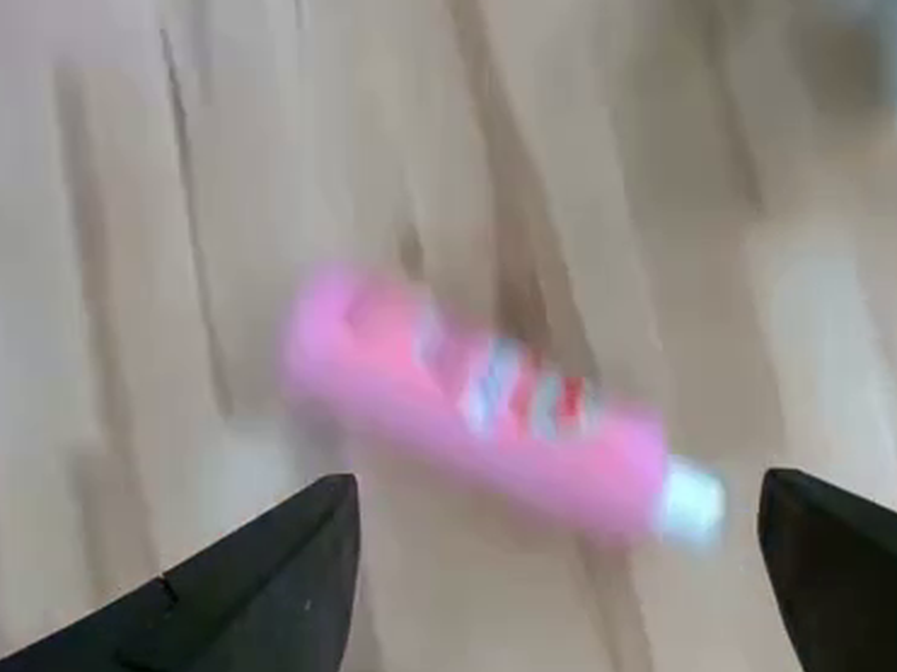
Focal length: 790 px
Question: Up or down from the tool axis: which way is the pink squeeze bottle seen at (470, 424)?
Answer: down

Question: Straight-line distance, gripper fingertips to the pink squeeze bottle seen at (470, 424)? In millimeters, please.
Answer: 152

